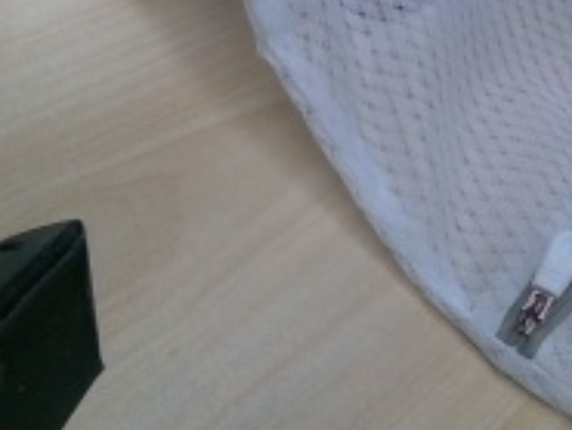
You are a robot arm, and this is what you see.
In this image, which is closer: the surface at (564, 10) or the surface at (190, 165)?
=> the surface at (190, 165)
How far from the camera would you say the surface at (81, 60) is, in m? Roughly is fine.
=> around 0.21 m
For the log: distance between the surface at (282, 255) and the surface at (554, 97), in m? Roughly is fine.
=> around 0.12 m
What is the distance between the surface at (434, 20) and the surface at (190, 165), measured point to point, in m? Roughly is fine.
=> around 0.10 m
